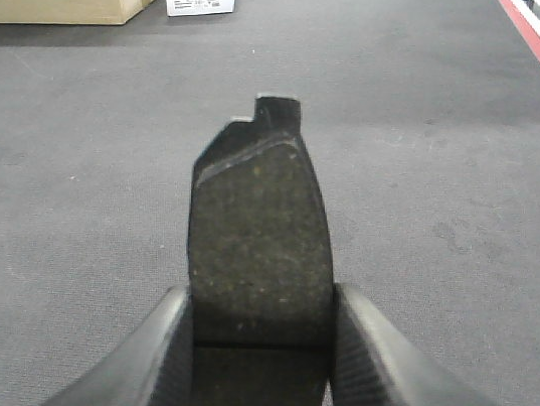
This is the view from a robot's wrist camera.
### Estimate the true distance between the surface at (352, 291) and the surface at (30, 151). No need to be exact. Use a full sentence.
The real-world distance between the surface at (352, 291) and the surface at (30, 151) is approximately 24 in.

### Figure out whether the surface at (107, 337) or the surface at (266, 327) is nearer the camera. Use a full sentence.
Between the surface at (266, 327) and the surface at (107, 337), the one more in the foreground is the surface at (266, 327).

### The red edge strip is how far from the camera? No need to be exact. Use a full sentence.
Measured from the camera, the red edge strip is 32 in away.

